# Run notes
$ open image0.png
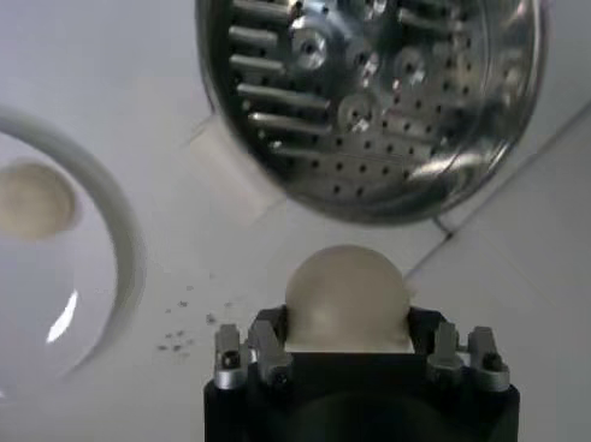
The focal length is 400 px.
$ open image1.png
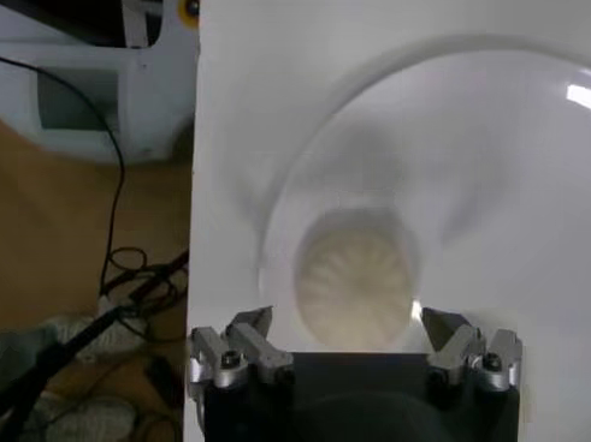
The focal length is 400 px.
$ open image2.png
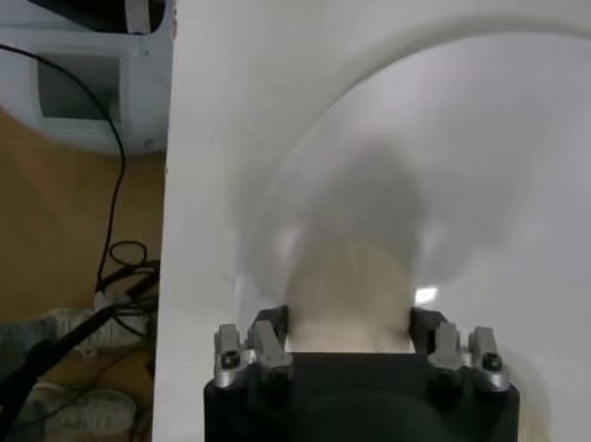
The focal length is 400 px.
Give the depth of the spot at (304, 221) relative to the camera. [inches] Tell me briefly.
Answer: 9.2 inches, roughly.
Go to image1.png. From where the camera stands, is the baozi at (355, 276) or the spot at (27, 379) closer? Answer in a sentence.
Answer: Pretty sure it's the baozi at (355, 276).
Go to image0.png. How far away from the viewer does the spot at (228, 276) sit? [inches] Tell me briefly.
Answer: About 20.9 inches.
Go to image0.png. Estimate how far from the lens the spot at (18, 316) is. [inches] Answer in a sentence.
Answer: I'd estimate 19.0 inches.
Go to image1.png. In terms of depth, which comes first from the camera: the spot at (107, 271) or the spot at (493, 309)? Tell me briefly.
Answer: the spot at (493, 309)
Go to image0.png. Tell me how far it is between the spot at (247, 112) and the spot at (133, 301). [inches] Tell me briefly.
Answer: Somewhere around 11.7 inches.
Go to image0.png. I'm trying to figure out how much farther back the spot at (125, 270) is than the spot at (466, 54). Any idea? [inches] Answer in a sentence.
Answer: The gap is 4.5 inches.
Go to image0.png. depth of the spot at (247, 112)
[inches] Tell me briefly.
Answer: 14.2 inches from the camera.
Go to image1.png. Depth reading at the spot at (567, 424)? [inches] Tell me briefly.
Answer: Close to 10.7 inches.
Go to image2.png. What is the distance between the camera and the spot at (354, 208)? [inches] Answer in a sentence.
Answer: The depth is 9.3 inches.
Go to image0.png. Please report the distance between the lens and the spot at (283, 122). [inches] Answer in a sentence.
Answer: It's about 14.4 inches away.
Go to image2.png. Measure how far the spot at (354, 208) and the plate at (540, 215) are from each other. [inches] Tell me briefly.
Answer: Somewhere around 4.5 inches.
